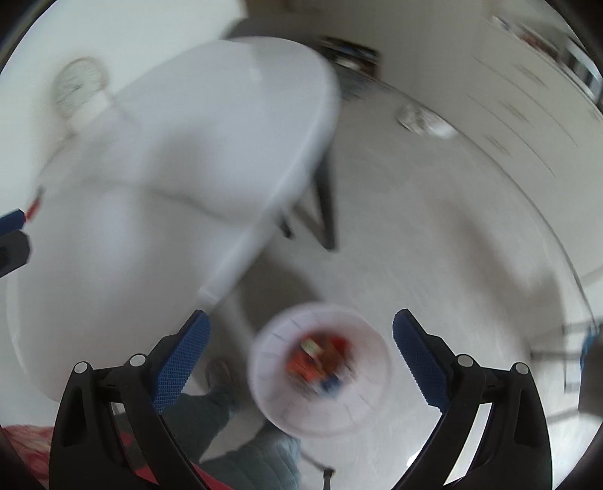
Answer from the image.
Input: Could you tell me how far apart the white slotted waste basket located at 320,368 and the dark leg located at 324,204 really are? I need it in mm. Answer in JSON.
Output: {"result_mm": 457}
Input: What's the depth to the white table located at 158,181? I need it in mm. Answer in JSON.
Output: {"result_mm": 263}
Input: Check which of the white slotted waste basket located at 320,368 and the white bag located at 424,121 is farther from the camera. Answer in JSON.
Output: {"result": "white bag"}
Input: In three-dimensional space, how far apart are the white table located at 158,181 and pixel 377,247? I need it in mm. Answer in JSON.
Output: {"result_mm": 911}
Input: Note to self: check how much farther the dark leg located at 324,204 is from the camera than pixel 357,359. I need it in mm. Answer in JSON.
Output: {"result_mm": 167}
